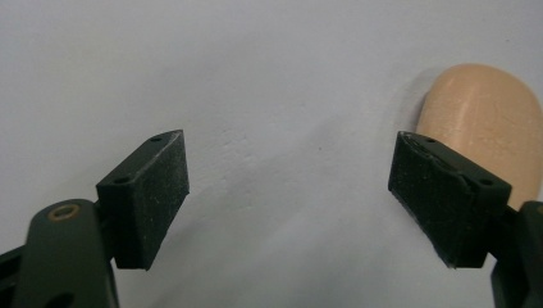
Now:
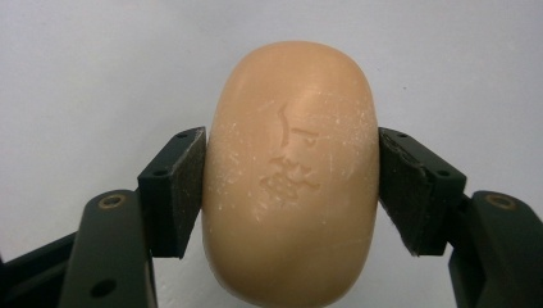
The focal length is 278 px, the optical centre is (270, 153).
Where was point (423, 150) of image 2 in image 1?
on the gripper
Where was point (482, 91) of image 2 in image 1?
out of view
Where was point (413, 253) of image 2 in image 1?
on the gripper
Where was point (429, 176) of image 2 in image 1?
on the gripper
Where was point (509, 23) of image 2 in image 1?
out of view
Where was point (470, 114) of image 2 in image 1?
out of view
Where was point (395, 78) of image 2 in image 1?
[498, 33]
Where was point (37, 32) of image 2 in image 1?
out of view
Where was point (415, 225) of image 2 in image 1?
on the gripper
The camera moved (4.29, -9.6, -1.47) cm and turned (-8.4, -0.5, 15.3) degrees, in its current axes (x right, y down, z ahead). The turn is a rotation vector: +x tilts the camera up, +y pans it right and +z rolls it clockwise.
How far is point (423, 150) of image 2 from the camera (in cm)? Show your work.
Match in image 1: it moves with the camera, so can't triangulate
Depth ~ 8.5 cm
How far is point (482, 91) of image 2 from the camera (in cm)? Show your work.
Match in image 1: out of view, so can't triangulate
Depth ~ 18.3 cm
